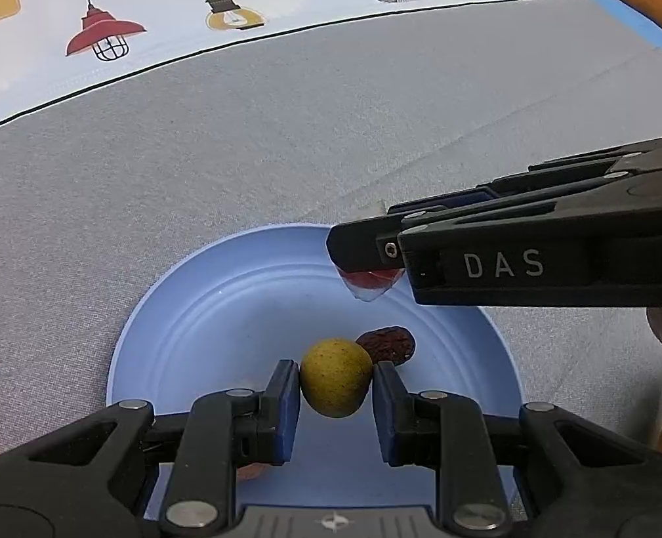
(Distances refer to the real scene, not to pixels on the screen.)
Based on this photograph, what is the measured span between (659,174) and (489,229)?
5.0 centimetres

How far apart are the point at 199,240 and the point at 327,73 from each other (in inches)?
8.83

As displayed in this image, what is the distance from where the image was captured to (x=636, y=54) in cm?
72.5

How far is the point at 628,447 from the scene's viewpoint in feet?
0.236

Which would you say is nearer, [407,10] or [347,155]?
[347,155]

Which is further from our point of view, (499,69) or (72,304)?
(499,69)

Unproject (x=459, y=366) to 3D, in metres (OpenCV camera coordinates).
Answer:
(0.070, 0.053, 0.257)

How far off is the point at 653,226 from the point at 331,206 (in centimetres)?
25.1

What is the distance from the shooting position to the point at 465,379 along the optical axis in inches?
9.92

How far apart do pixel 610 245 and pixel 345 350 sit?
0.083 m

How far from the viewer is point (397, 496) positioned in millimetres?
211

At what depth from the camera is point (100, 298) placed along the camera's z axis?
0.806 ft

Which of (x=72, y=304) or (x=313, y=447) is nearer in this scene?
(x=313, y=447)

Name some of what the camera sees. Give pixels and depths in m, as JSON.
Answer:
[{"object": "light blue plate", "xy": [170, 321], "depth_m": 0.231}, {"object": "red date", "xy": [388, 344], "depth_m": 0.241}, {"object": "grey tablecloth", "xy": [419, 130], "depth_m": 0.396}, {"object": "yellow-green fruit", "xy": [335, 377], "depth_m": 0.139}]

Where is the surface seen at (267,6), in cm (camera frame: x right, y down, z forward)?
(-7.1, -28.5, 47.6)

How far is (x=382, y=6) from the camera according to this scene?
54.8 centimetres

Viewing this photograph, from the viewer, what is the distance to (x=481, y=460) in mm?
76

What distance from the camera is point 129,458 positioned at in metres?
0.077
